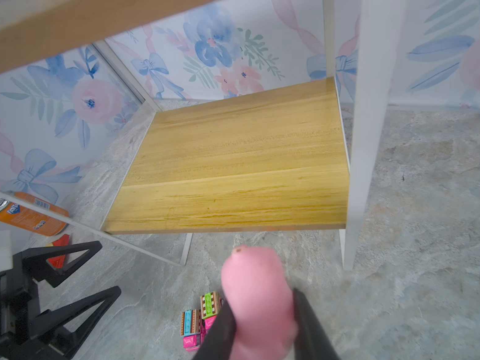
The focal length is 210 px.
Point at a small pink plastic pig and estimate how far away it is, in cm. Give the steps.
Position in the image: (258, 293)
Endpoints: (231, 309), (293, 304)
Span in the image = sqrt((293 - 231)^2 + (309 - 304)^2) = 62 px
Physical span: about 2.4 cm
Depth = focal length * physical span / span in the image = 210 * 2.4 / 62 = 8.1 cm
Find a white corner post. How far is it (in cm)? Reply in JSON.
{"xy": [383, 14], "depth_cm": 5.9}
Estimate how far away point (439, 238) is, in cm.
29.7
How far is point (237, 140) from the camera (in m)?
0.266
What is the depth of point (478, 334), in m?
0.240
